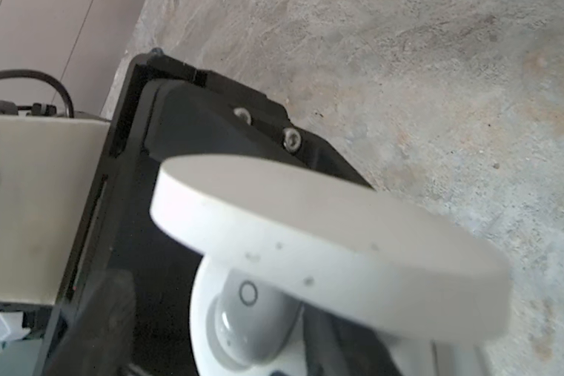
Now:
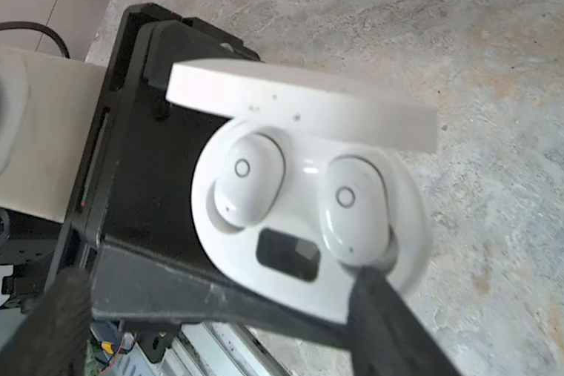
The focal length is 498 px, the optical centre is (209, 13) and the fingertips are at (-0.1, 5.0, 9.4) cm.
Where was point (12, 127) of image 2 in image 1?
out of view
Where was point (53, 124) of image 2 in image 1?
[40, 198]
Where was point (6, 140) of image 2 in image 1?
out of view
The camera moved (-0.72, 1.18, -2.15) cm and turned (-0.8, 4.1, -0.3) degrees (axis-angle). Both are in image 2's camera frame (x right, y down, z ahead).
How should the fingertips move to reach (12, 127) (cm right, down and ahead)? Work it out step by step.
Same point in image 1: out of view, so can't triangulate
Depth ≈ 12.8 cm
Right of the camera ≈ -5.1 cm
Down from the camera ≈ 2.7 cm
From the fingertips = (right, down, depth) − fingertips = (-5.1, 2.7, 12.8) − (-0.1, 5.0, 9.4) = (-5.0, -2.3, 3.4) cm
If I closed now, would that point be between the fingertips? no
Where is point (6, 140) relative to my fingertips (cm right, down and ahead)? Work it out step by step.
Same point in image 1: out of view, so can't triangulate
Depth ≈ 12.7 cm
Right of the camera ≈ -5.2 cm
Down from the camera ≈ 3.0 cm
From the fingertips = (right, down, depth) − fingertips = (-5.2, 3.0, 12.7) − (-0.1, 5.0, 9.4) = (-5.1, -2.0, 3.3) cm
If I closed now, would that point be between the fingertips? no
